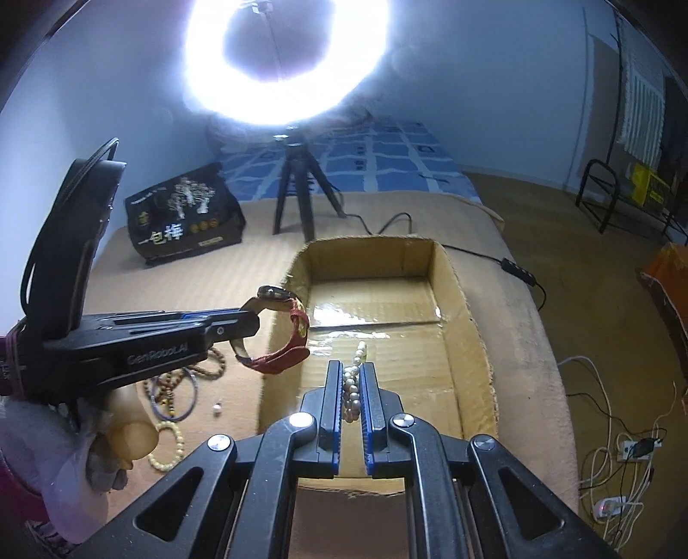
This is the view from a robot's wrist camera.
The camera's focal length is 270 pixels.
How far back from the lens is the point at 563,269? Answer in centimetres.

Around 79.7 centimetres.

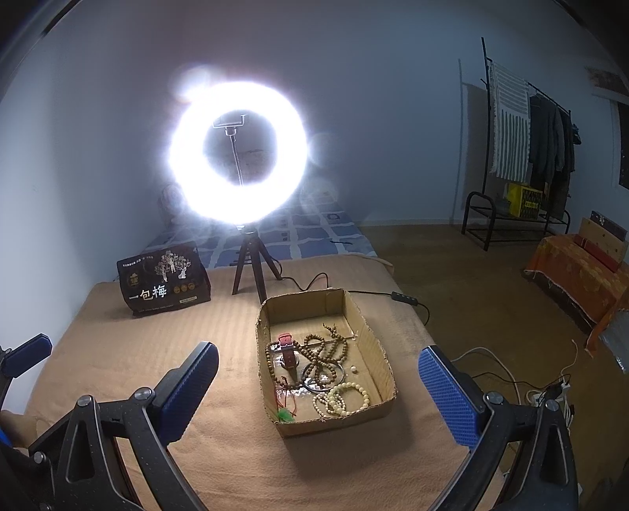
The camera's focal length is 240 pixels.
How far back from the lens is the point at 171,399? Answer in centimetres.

Around 6.5 centimetres.

